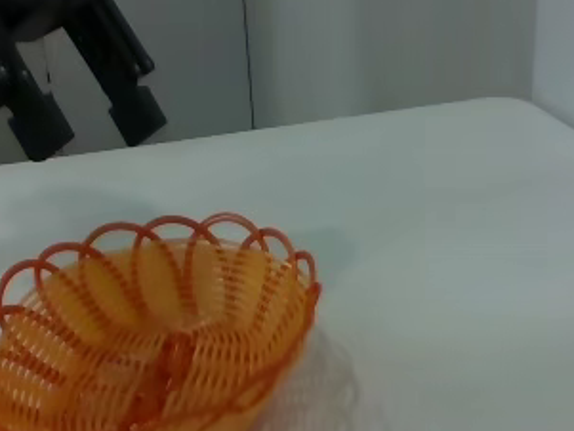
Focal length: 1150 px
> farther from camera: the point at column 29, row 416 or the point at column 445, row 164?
the point at column 445, row 164
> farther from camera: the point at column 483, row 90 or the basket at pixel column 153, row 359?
the point at column 483, row 90
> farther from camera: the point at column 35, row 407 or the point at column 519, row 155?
the point at column 519, row 155
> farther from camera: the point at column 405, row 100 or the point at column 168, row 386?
the point at column 405, row 100
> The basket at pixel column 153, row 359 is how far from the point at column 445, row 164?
0.275 meters
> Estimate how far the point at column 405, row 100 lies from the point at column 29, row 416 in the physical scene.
0.819 meters
